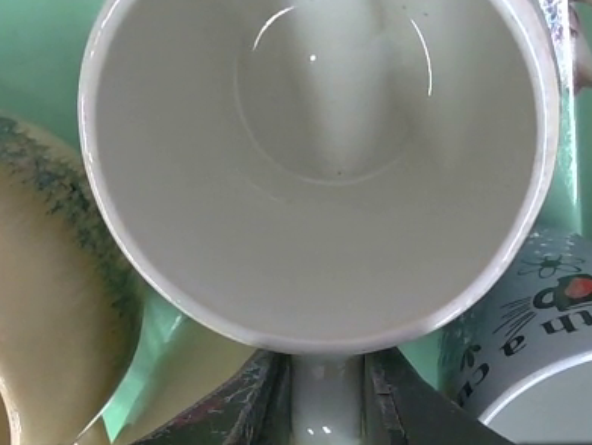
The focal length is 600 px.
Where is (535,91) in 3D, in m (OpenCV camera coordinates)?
(0.039, -0.022, 0.097)

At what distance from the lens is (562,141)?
0.18m

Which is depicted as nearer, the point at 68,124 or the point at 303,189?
the point at 303,189

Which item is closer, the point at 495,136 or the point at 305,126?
the point at 495,136

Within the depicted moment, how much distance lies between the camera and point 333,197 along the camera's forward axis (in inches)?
6.09

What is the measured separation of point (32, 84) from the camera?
0.625 ft

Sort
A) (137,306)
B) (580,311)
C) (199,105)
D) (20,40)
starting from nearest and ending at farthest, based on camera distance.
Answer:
(580,311), (199,105), (137,306), (20,40)

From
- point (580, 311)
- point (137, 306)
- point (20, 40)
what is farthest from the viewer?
point (20, 40)

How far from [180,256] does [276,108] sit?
53mm

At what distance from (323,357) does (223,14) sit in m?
0.08

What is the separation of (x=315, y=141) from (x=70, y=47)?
8.2cm

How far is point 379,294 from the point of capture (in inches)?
4.80

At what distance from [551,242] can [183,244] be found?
0.10 metres

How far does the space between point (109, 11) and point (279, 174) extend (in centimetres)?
6.6

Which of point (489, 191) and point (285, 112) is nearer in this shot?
point (489, 191)

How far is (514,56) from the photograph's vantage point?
10.3 cm

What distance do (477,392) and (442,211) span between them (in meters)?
0.04

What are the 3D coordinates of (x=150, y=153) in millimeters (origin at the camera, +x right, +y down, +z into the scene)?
(-29, -14, 124)

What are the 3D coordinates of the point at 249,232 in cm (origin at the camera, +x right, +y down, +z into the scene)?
(-1.1, 0.2, 13.9)

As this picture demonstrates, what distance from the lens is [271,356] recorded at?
126 millimetres

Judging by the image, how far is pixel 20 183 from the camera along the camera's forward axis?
140mm

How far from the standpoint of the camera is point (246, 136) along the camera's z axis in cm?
15.6

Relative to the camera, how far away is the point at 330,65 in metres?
0.15
